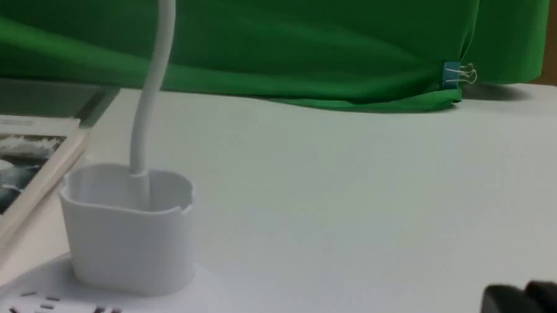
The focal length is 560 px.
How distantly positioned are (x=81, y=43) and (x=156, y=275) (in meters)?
0.41

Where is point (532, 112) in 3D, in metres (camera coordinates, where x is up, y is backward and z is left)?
(0.056, -0.682, -0.316)

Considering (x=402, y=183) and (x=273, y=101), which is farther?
(x=273, y=101)

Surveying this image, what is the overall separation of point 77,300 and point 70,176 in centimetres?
6.8

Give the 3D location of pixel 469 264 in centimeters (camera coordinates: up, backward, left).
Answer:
(-8.0, -40.4, -14.1)

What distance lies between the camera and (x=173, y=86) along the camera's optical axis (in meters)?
0.66

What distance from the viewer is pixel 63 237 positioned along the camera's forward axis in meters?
0.41

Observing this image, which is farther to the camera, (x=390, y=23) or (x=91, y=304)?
(x=390, y=23)

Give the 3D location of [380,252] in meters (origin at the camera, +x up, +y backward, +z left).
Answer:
(-0.072, -0.412, -0.076)

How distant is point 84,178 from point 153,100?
0.06 metres

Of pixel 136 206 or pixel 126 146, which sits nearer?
pixel 136 206

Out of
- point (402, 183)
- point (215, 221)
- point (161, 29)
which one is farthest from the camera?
point (402, 183)

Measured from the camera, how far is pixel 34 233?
41.3 centimetres

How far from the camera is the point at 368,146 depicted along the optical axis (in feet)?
1.88

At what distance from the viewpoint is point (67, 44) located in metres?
0.64

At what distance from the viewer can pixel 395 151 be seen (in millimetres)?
564

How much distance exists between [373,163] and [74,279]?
0.30 meters

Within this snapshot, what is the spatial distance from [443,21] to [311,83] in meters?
0.17

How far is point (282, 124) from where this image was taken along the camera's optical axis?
23.90 inches

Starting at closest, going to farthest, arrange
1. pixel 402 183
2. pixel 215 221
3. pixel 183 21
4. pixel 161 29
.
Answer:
1. pixel 161 29
2. pixel 215 221
3. pixel 402 183
4. pixel 183 21

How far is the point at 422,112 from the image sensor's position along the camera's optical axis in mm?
666

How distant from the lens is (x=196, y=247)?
0.41m

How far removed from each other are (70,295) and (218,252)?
11.6cm
